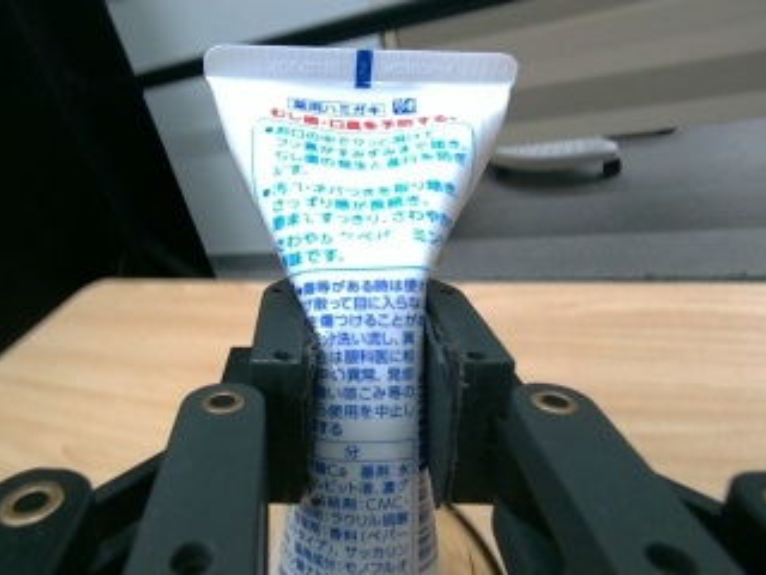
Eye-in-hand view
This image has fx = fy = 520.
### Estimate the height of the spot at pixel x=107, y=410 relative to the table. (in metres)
0.000

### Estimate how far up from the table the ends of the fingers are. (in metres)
0.137

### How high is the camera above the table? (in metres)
0.201

